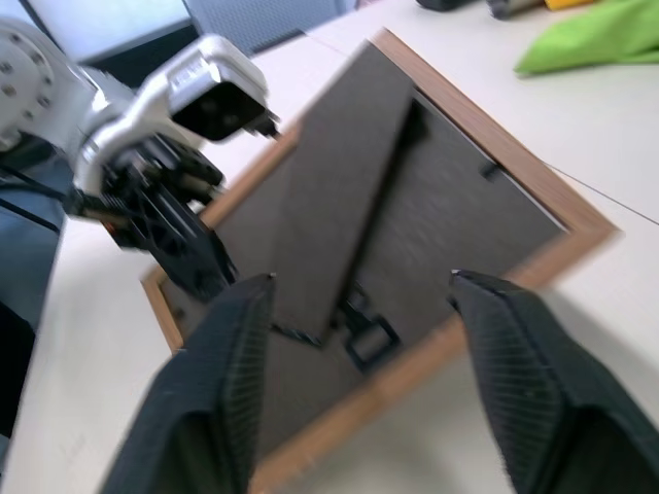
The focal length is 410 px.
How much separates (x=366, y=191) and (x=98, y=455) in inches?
8.05

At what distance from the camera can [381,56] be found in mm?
181

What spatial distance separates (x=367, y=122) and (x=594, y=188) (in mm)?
159

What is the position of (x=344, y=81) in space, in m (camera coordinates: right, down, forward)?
(0.009, -0.077, 0.189)

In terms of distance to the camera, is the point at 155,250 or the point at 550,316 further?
the point at 155,250

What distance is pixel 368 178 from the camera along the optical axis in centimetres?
17.0

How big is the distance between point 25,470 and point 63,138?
0.192 m

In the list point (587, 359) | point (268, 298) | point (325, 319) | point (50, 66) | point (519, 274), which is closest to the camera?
point (587, 359)

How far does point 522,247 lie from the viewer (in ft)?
0.426

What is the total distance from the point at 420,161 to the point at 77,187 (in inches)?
6.65

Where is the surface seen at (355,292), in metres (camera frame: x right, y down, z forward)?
(0.012, 0.018, 0.161)

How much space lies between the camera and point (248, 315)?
3.01 inches

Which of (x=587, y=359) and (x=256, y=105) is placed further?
(x=256, y=105)

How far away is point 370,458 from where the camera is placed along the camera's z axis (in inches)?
6.44

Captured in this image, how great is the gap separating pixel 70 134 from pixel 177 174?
0.080m

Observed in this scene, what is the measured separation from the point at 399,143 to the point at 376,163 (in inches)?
0.48

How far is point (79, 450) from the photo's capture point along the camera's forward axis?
0.228 meters

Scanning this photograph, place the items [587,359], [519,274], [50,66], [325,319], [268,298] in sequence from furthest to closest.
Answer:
[50,66] > [325,319] > [519,274] > [268,298] > [587,359]

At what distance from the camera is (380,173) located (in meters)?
0.167

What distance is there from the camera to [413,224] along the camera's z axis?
6.14 inches

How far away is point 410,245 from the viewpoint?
154 mm

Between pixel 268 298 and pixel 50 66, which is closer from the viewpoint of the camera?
pixel 268 298

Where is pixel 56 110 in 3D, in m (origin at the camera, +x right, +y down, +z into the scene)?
(-0.152, -0.077, 0.228)
